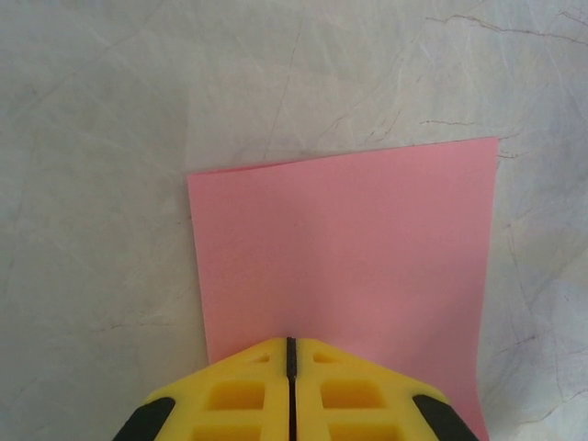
the spot at pixel (263,268) vs the spot at pixel (153,20) nearer ... The spot at pixel (153,20)
more distant of the spot at pixel (388,377) / the spot at pixel (543,199) ... The spot at pixel (543,199)
lens-to-spot at pixel (162,374) distance ... 8.1 centimeters
estimated 3D distance, the spot at pixel (153,20) to the spot at pixel (263,268) ... 5.5 centimeters
nearer of the spot at pixel (61,303) and the spot at pixel (429,177) ... The spot at pixel (61,303)
